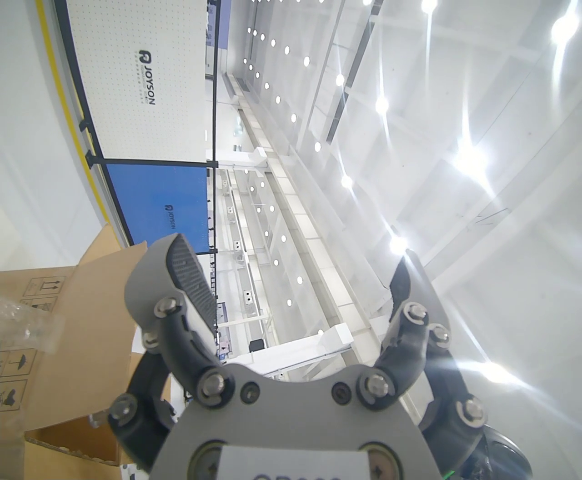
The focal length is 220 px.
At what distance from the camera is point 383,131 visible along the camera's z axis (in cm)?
480.1

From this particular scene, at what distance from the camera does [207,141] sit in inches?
87.04

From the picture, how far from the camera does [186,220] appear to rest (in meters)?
2.706

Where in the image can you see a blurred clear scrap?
[29,322]

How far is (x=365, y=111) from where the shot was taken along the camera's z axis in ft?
16.774

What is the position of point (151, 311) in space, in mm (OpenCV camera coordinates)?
(-55, 27, 80)

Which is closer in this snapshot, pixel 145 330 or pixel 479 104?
pixel 145 330

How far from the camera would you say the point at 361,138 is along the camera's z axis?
5.344 m

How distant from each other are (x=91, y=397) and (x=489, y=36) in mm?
5212

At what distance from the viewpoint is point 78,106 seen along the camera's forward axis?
5.374 ft

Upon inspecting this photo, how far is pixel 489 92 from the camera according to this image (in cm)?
303.1

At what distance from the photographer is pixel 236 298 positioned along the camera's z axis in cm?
702.6

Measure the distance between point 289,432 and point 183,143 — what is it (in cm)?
251.8

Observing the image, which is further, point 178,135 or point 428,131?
point 428,131

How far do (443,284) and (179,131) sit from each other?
4.789 m

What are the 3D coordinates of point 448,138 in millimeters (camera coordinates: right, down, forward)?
(2682, -1797, 3714)

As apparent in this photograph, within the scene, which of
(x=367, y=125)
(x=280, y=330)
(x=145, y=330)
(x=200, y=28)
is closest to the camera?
(x=145, y=330)

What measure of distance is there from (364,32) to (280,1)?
179.82 inches
